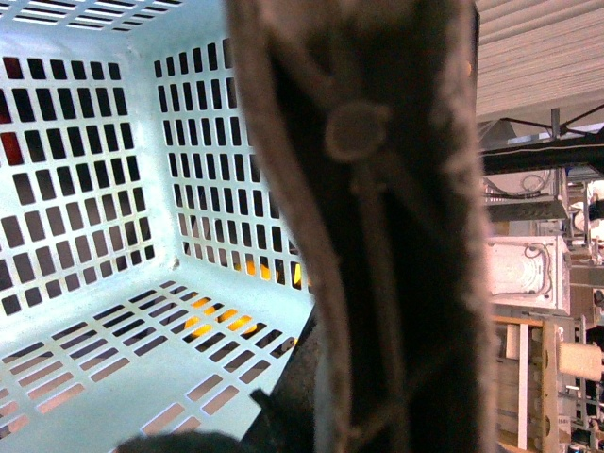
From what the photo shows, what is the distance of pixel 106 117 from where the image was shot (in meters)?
0.292

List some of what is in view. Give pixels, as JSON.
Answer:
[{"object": "blurred handle", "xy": [377, 236]}]

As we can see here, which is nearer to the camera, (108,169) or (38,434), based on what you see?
(38,434)

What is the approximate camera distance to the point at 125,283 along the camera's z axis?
32.9cm

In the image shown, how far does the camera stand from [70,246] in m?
0.285

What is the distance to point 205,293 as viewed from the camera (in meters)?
0.318

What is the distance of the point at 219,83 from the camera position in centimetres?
27.1

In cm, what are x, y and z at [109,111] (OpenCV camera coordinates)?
(-15.4, -9.6, 30.0)

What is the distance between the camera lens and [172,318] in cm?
29.5

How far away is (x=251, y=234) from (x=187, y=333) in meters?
0.090

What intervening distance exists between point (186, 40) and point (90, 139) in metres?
0.106

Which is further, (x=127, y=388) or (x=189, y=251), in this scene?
(x=189, y=251)

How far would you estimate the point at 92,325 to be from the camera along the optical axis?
289 mm

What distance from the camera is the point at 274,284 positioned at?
31.3 cm

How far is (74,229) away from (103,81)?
0.117 metres

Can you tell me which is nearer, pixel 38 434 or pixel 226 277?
pixel 38 434

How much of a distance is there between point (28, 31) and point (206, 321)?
228 mm

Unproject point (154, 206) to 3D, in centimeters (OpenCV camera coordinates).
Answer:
(-13.4, -2.3, 34.1)
